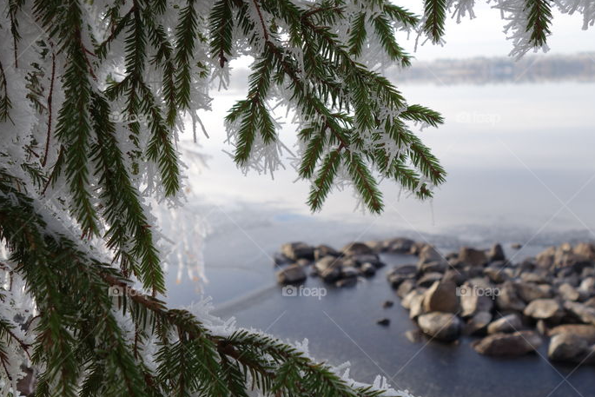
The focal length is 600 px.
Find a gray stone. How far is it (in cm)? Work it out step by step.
Pixel: (508, 344)
Edges: (472, 347), (541, 340)
Apparent size = √((541 − 472)² + (347 − 340)²) = 69 px
Physical size ≈ 55.0 cm
Distance from the camera = focal length × physical size ÷ apparent size = 600 × 55.0 ÷ 69 = 478.3 cm
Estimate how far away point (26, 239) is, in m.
1.527
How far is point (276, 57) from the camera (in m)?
1.797
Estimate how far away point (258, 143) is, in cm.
191.0
